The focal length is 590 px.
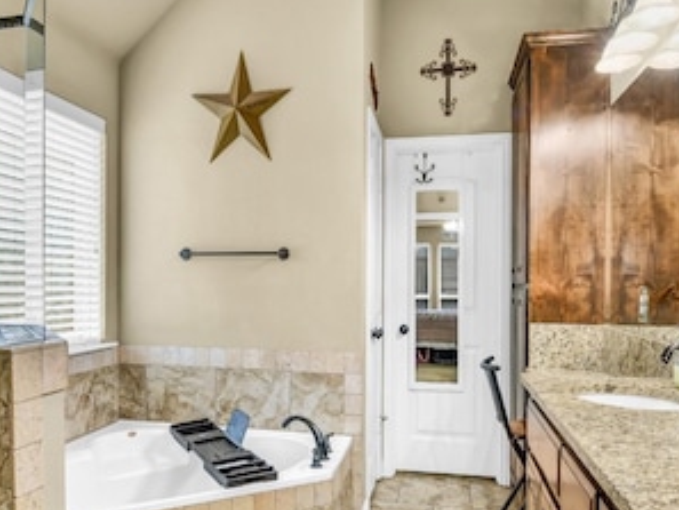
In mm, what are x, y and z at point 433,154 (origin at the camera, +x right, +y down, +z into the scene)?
(587, -635, 3885)

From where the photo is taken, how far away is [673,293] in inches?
107

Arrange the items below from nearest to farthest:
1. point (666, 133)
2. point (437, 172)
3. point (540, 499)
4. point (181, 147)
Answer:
point (540, 499), point (666, 133), point (181, 147), point (437, 172)

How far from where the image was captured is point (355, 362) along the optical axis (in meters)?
3.02

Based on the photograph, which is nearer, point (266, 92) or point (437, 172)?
point (266, 92)

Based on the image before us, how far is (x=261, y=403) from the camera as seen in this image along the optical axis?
3.09 meters

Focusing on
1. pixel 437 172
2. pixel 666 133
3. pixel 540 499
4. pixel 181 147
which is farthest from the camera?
pixel 437 172

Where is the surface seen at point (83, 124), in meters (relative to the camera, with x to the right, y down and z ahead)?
(-1.34, -0.67, 3.03)

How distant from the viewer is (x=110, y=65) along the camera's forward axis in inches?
128

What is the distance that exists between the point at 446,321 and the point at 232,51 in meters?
2.09

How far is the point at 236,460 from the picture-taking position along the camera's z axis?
2.59m

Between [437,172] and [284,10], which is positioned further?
[437,172]

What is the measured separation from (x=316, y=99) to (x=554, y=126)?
1.19 m

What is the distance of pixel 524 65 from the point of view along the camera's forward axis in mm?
3202

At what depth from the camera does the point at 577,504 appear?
1.44m

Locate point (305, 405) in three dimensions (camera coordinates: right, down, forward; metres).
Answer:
(-0.19, 0.80, 3.04)

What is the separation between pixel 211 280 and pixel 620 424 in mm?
2172

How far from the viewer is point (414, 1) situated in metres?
3.95

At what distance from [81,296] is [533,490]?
235cm

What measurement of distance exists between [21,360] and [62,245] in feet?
5.70

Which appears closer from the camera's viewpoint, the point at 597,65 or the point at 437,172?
the point at 597,65

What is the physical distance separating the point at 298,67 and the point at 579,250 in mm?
1684

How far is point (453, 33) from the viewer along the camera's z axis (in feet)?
12.8
